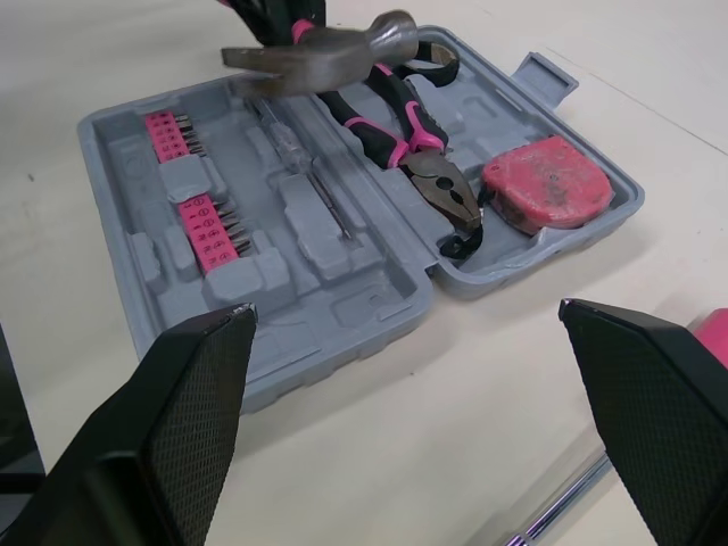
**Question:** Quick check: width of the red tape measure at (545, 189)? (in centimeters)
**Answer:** 6.0cm

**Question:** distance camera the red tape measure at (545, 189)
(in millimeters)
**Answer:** Depth: 226mm.

